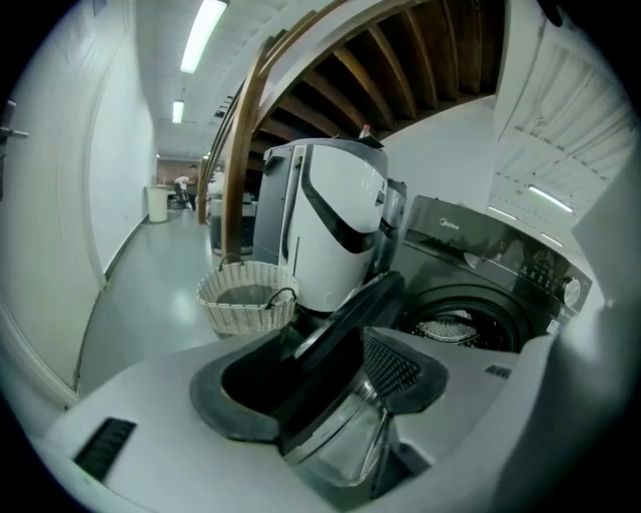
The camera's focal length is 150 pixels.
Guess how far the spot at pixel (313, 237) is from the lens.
The camera sees the spot at pixel (313, 237) at a depth of 648 millimetres.

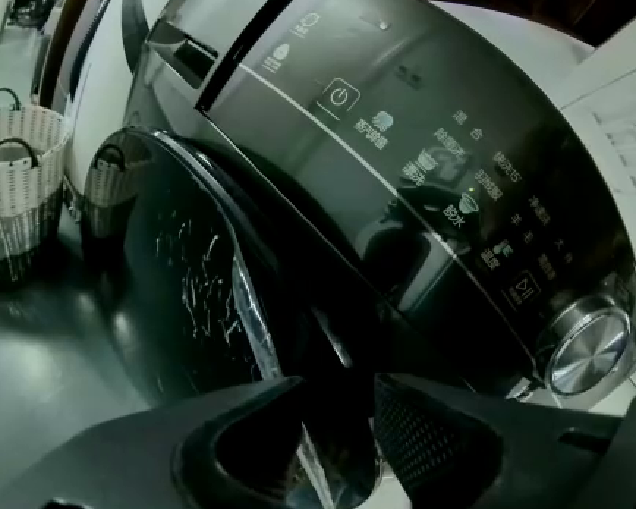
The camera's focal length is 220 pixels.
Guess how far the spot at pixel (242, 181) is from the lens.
The camera sees the spot at pixel (242, 181) at a depth of 140 millimetres.

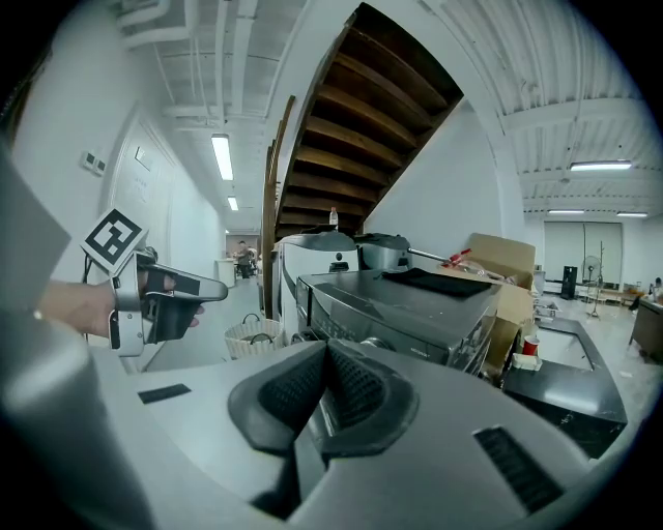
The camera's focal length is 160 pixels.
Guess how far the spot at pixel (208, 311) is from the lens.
The camera sees the spot at pixel (208, 311) at a depth of 2052 millimetres.

